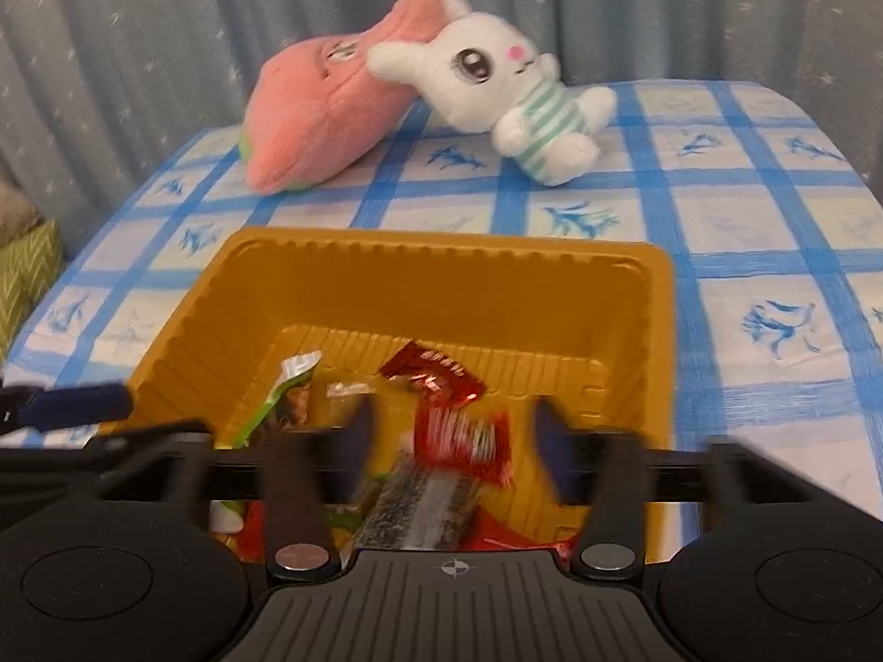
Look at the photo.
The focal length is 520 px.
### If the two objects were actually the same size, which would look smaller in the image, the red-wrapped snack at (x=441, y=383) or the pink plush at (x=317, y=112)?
the pink plush

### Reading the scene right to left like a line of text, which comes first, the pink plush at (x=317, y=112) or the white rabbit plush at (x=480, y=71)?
the white rabbit plush

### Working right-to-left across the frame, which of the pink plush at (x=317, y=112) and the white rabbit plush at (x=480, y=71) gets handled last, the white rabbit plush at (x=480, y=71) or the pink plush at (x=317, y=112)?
the pink plush

